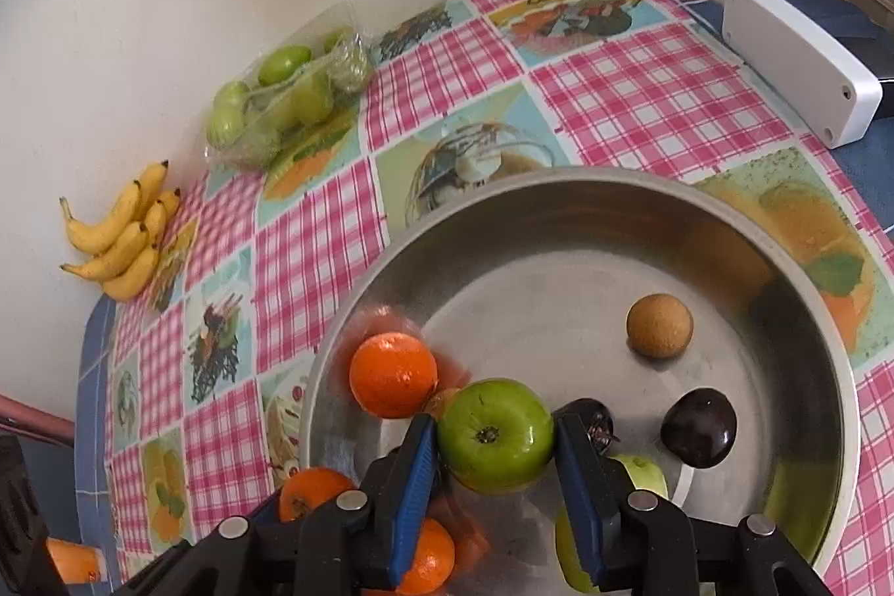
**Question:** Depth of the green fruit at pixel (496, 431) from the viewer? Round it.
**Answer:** Approximately 11 cm.

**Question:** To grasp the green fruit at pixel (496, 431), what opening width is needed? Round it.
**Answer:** 3 cm

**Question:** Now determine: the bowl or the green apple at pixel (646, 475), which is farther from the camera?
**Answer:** The bowl, it's more distant.

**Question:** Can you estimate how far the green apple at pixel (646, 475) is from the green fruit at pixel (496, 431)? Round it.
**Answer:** Around 6 cm.

